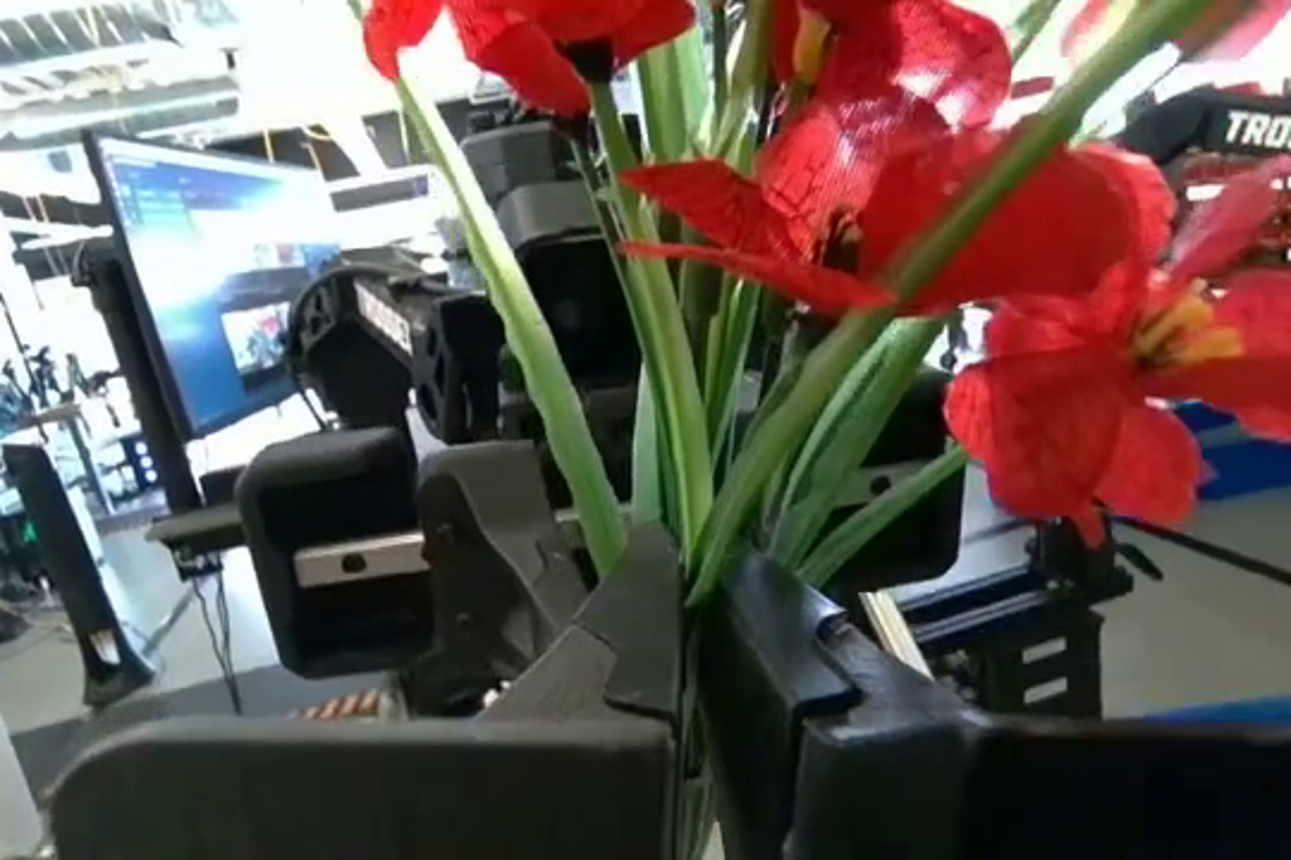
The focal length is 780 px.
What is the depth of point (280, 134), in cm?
459.8
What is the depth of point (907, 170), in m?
0.088
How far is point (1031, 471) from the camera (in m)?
0.101
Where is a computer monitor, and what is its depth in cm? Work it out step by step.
Location: (218, 216)
Edges: (201, 153), (278, 402)
Size in the image = √((278 − 201)² + (402 − 153)²) = 261 px
Real size ≈ 39.8 cm
Depth = focal length × real size ÷ size in the image = 780 × 39.8 ÷ 261 = 118.9 cm
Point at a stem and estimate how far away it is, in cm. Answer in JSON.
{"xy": [692, 445], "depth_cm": 10.4}
